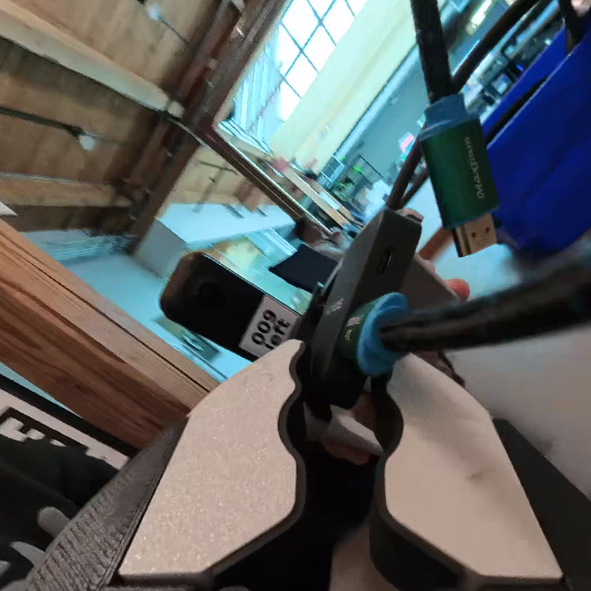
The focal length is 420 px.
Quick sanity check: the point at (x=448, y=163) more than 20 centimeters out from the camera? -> No.
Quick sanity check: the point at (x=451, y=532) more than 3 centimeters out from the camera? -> Yes.
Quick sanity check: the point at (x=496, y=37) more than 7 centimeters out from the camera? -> Yes.
